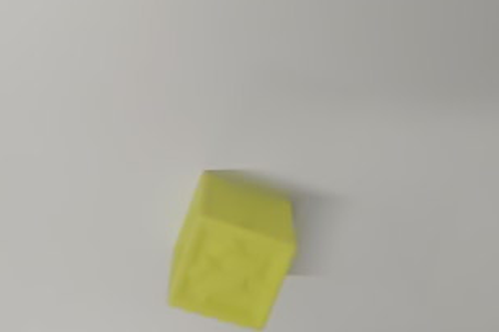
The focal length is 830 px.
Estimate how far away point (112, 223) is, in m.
0.485
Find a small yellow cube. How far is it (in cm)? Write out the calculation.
Pixel: (238, 241)
Endpoints: (211, 316), (259, 185)
Apparent span = √((259 − 211)² + (316 − 185)²) = 140 px
True span ≈ 7.7 cm
Depth = focal length × true span ÷ apparent span = 830 × 7.7 ÷ 140 = 45.6 cm
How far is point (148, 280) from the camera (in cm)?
49.6
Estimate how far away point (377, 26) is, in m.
0.449
